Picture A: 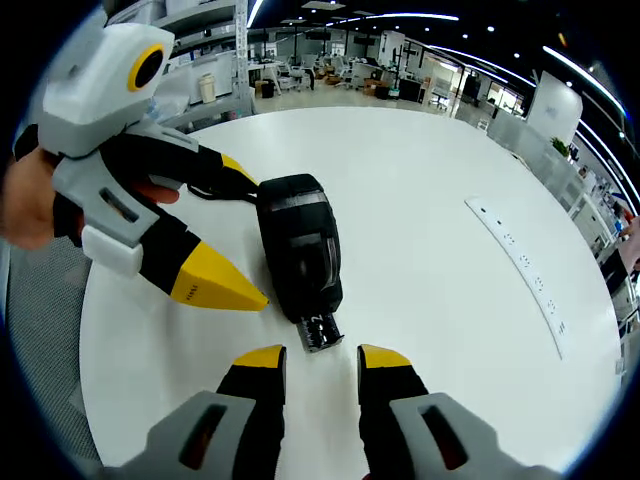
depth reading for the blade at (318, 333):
13.8cm
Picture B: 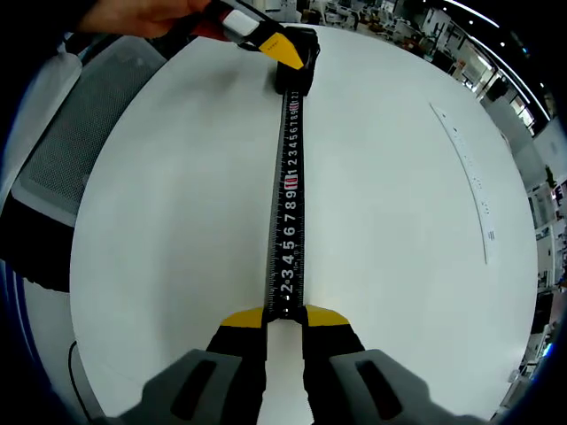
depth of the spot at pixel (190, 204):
14.8cm
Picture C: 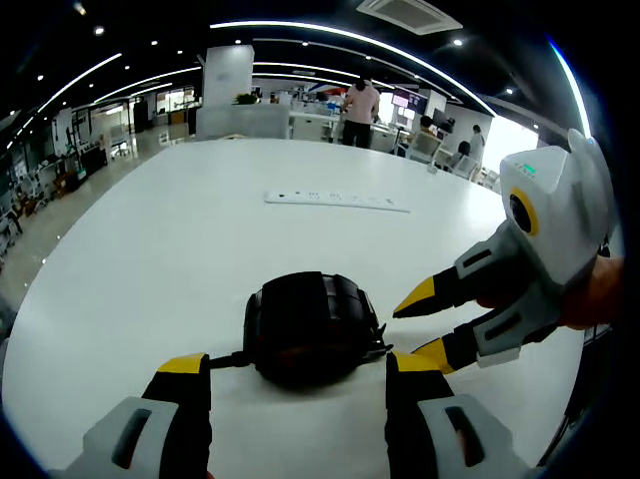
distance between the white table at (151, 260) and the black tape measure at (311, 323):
23.3cm
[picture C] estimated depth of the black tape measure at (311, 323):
10.1cm
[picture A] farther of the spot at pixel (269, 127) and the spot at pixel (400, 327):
the spot at pixel (269, 127)
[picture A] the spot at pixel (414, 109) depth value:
322.1cm
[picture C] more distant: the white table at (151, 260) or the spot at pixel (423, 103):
the spot at pixel (423, 103)
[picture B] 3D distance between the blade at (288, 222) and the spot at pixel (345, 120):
14.4cm
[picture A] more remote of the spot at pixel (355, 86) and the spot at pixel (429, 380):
the spot at pixel (355, 86)
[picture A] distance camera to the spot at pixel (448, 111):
358.9cm
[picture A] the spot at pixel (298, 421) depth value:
10.8cm
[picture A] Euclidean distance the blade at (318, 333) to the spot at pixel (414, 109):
450.0cm
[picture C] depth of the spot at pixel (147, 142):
346.9cm
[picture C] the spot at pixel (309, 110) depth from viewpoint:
450.0cm
